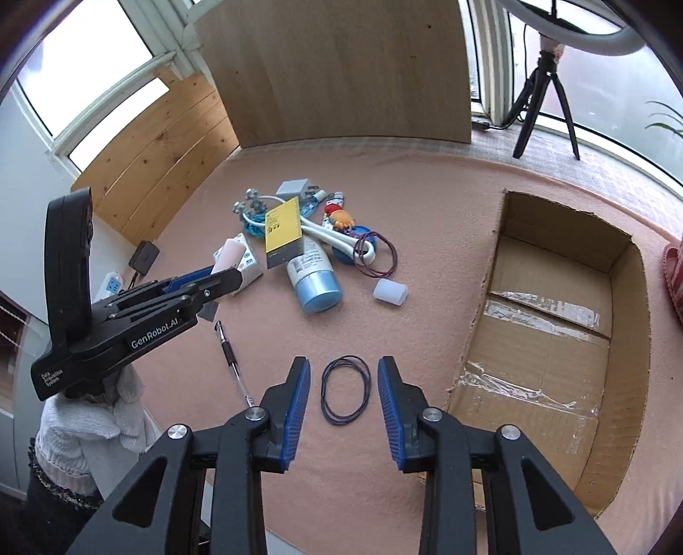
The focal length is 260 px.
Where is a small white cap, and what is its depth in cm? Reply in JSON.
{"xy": [389, 291], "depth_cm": 25.0}
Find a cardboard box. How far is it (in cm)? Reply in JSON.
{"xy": [556, 361], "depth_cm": 17.3}
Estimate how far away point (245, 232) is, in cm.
38.3
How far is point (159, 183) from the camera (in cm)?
46.6
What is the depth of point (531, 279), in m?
0.213
